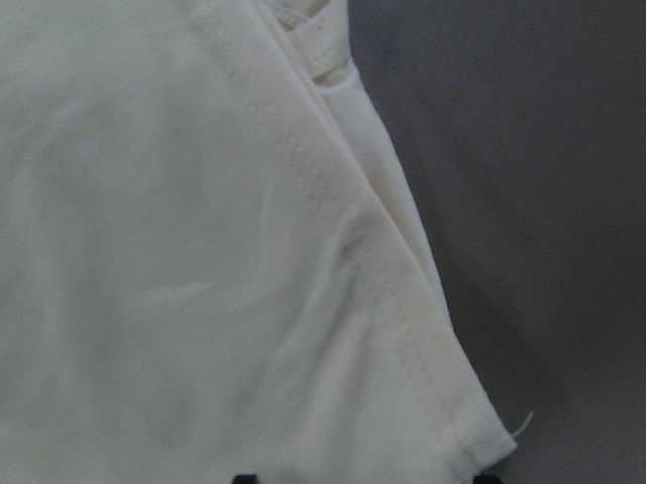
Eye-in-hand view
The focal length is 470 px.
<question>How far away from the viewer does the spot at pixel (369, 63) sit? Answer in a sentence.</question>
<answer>Seen from the camera, the spot at pixel (369, 63) lies at a depth of 153 millimetres.</answer>
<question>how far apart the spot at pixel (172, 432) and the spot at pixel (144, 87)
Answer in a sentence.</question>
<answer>The estimated distance from the spot at pixel (144, 87) to the spot at pixel (172, 432) is 109 millimetres.</answer>
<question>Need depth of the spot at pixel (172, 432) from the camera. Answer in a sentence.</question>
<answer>From where the picture was taken, the spot at pixel (172, 432) is about 146 millimetres away.</answer>
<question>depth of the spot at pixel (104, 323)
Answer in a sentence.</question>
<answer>The depth at the spot at pixel (104, 323) is 147 millimetres.</answer>
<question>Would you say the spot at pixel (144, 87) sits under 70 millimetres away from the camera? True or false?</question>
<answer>False.</answer>
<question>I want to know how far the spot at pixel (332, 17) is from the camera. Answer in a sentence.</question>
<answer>From the lens, the spot at pixel (332, 17) is about 145 millimetres away.</answer>
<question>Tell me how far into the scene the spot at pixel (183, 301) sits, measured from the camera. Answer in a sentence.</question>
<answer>The spot at pixel (183, 301) sits 147 millimetres from the camera.</answer>
